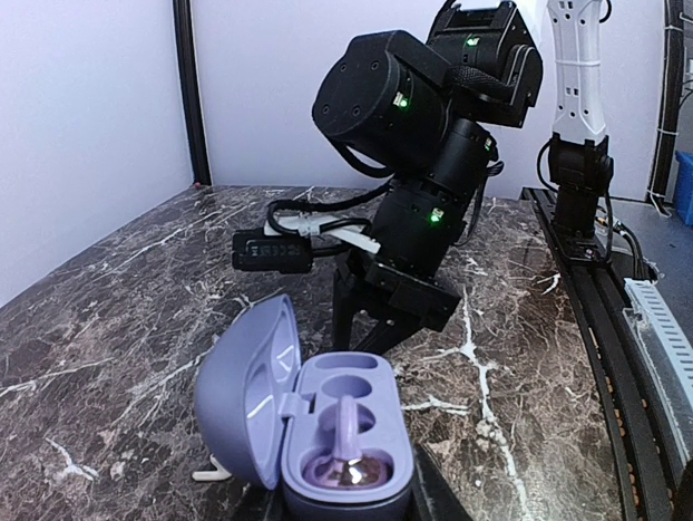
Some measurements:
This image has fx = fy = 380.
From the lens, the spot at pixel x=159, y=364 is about 305 millimeters away.
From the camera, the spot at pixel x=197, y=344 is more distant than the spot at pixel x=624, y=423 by 113 millimeters.
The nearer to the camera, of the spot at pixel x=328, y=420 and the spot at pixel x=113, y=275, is the spot at pixel x=328, y=420.
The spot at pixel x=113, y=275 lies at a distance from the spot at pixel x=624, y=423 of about 587 millimeters.
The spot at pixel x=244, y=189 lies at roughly 756 millimeters from the camera.
